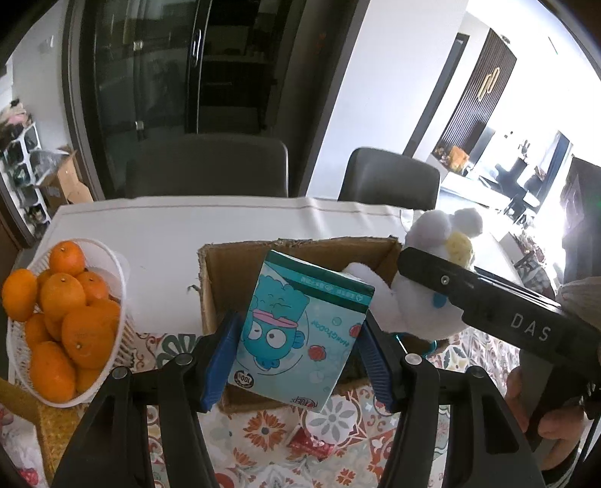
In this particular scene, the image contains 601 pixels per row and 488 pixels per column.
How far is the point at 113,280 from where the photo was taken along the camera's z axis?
256mm

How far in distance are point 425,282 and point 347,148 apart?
1.40m

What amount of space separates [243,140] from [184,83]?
0.94 m

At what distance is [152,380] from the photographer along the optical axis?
0.06m

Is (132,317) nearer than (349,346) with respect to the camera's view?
No

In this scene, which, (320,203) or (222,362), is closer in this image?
(222,362)

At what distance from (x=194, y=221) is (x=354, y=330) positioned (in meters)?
0.40

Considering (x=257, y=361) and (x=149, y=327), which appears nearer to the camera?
(x=257, y=361)

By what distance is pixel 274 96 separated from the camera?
1.22m

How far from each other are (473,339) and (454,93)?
9.082ft

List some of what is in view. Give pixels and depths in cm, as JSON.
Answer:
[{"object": "plush toy", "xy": [422, 297], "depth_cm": 12.1}, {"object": "table", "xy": [156, 240], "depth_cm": 36.8}, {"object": "open cardboard box", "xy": [232, 270], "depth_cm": 23.6}, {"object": "small red packet", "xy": [310, 447], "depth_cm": 20.4}, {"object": "teal tissue pack", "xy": [301, 335], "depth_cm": 9.5}]

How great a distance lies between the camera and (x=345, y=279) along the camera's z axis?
97 millimetres

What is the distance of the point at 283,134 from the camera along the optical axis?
56.67 inches

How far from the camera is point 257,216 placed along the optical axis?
18.21 inches

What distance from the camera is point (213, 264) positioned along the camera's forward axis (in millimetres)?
218

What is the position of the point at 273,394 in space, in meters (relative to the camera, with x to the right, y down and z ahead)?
(-0.012, 0.071, 0.093)

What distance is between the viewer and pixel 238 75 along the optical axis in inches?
87.62

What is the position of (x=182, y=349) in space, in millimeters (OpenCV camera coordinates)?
(-162, 143, 266)
